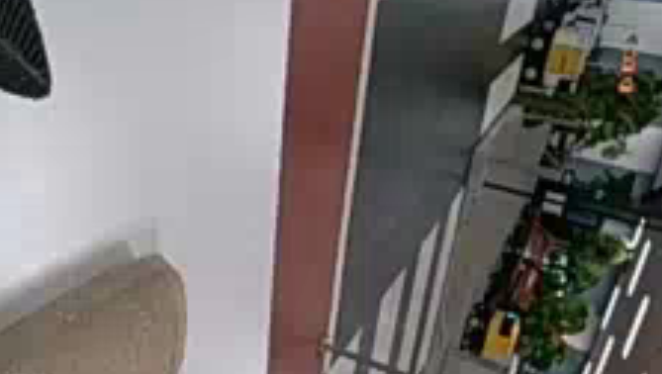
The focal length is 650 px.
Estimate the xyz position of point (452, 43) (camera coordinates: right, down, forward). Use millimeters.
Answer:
(856, -1020, 4739)

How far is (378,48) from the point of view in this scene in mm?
3333

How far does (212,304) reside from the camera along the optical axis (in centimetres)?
46.2

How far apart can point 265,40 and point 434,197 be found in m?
5.192

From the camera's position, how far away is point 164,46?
34.5 cm

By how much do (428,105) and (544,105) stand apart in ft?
14.627

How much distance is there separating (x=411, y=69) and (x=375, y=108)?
1.867ft

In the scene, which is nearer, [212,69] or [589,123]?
[212,69]

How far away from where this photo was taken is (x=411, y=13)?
3.657 m

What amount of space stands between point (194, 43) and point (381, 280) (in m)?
4.236

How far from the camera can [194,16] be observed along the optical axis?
14.23 inches

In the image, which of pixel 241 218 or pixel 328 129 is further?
pixel 328 129

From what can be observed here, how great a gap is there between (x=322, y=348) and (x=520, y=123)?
19.815 ft

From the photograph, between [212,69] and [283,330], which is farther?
[283,330]

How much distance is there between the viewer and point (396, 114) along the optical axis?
3910 millimetres

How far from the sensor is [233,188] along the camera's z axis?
45.2cm

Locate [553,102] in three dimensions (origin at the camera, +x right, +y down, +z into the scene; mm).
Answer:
(2826, -1068, 8498)

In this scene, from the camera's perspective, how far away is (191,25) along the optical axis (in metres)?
0.362

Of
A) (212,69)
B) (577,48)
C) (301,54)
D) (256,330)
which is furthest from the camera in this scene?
(577,48)

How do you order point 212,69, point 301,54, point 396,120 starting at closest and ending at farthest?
1. point 212,69
2. point 301,54
3. point 396,120

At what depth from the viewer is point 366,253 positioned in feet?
13.142

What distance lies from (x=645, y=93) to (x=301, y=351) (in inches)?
294.69

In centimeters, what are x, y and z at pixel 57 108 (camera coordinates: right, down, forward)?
(-12.4, -3.6, 28.8)
